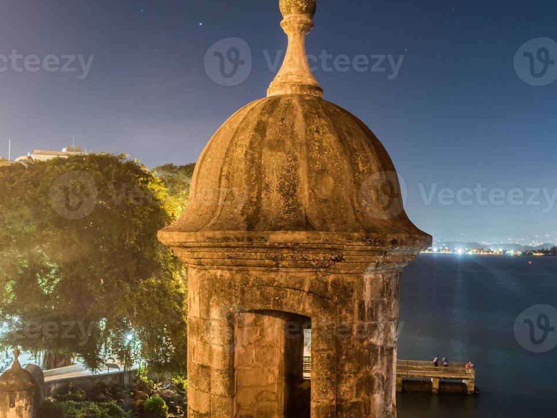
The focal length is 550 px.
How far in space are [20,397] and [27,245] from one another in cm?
523

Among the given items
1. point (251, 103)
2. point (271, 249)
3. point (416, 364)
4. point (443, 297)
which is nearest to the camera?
point (271, 249)

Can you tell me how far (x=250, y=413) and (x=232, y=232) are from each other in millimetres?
2531

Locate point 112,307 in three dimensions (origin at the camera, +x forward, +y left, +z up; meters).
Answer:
(17.14, 5.24, -3.11)

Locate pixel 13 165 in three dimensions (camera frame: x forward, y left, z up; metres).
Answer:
(19.17, 9.38, 1.53)

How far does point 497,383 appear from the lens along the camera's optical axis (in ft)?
115

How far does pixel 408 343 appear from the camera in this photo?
1842 inches

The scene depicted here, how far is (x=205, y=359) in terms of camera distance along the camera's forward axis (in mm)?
4273

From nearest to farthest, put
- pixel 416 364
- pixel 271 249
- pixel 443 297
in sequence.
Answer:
pixel 271 249 → pixel 416 364 → pixel 443 297

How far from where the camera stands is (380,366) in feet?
13.3

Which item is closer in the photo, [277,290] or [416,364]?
[277,290]

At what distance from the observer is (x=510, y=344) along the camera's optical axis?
4665 centimetres

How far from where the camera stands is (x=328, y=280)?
3902 millimetres

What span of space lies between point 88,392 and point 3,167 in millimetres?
8448

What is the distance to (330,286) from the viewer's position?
3.91 metres

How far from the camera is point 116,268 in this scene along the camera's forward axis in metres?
17.5

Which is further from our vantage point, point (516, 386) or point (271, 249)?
point (516, 386)

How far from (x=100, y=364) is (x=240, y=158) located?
54.1ft

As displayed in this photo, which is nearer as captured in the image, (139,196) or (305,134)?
(305,134)

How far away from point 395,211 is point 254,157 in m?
1.21

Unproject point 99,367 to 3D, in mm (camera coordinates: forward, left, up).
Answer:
(18449, 6108, -5401)

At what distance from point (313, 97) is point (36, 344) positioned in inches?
610

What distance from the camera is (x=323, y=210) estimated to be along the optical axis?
3941 millimetres
